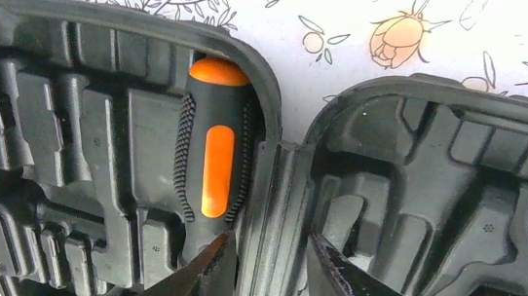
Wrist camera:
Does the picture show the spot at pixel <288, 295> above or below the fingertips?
below
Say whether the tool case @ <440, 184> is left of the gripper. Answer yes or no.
no
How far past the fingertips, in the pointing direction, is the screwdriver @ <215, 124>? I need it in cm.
about 2.0 centimetres
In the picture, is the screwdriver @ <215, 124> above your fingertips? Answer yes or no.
yes
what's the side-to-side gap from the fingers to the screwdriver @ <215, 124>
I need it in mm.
left by 19 millimetres
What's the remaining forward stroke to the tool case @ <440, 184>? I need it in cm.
about 0.9 centimetres
